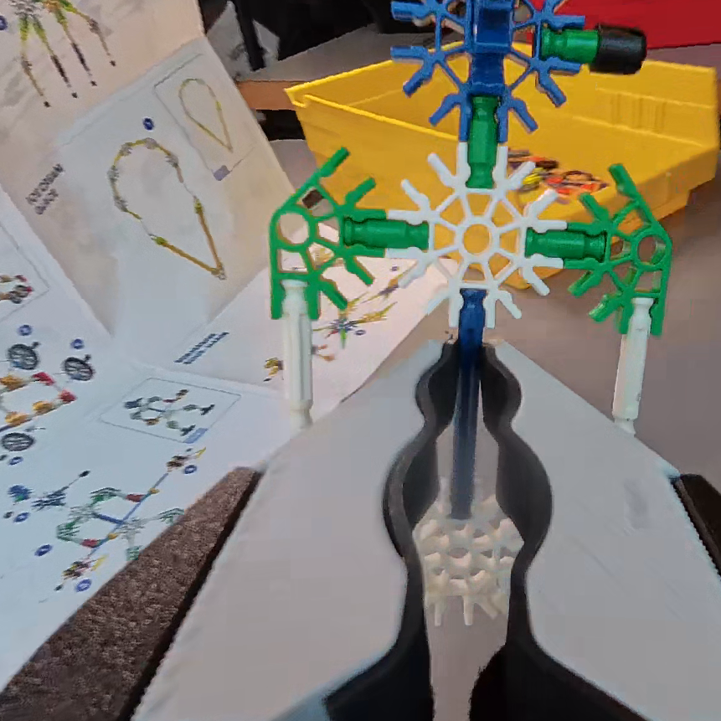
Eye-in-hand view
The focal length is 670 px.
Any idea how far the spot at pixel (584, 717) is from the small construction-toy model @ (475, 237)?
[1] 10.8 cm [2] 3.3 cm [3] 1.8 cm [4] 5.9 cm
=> 1
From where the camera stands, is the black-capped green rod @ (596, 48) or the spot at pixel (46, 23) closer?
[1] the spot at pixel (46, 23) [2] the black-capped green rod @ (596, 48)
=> 2
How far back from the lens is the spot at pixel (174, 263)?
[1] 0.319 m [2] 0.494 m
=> 2
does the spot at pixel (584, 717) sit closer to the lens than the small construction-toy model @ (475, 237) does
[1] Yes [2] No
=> 1
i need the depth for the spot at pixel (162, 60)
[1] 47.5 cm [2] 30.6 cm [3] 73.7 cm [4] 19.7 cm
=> 1
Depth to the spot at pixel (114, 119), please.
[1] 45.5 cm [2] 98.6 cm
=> 1
